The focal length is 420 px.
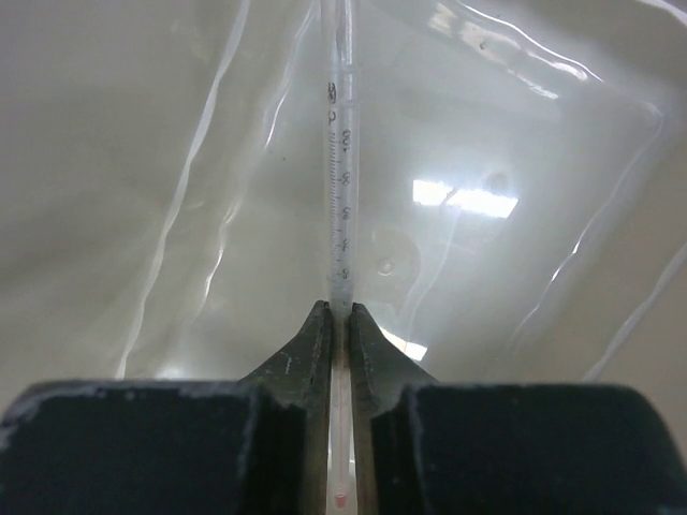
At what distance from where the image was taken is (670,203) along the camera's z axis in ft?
0.569

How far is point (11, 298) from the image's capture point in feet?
0.742

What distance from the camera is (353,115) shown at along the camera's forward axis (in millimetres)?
181

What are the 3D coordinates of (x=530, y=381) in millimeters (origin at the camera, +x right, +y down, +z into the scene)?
(91, 60, 209)

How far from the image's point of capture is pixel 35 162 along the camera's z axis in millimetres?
202

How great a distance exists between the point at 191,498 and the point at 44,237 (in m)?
0.237

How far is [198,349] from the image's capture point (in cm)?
22.3

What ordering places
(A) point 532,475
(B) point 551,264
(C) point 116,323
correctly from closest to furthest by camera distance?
(A) point 532,475 → (B) point 551,264 → (C) point 116,323

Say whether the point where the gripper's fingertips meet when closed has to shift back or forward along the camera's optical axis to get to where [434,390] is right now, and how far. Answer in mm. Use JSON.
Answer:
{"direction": "back", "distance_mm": 114}

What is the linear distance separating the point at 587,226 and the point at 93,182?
0.235 metres

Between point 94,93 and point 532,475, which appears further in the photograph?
point 94,93

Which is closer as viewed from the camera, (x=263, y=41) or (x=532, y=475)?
(x=532, y=475)

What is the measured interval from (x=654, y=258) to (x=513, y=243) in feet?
0.182

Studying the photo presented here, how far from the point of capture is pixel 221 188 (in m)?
0.198

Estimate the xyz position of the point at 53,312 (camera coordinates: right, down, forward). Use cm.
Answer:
(-16.1, 2.8, 22.7)

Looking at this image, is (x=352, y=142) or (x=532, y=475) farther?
(x=352, y=142)

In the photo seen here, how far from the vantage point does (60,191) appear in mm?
206

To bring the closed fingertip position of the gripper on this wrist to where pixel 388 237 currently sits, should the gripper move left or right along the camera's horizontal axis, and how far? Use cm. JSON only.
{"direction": "right", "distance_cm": 2.1}

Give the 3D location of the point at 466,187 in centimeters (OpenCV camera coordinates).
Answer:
(5.4, -3.4, 19.0)

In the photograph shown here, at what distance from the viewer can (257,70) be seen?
181 millimetres

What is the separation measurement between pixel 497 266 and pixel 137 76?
18.7 centimetres

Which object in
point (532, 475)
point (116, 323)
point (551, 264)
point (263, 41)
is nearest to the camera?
point (532, 475)

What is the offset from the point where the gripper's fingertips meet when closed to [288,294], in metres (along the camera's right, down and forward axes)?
(-0.028, -0.003, 0.062)

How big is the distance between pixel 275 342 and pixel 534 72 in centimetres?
17.4

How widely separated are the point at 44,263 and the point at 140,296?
0.174 feet

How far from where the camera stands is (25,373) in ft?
0.789

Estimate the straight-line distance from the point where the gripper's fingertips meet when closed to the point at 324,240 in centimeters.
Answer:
6.1
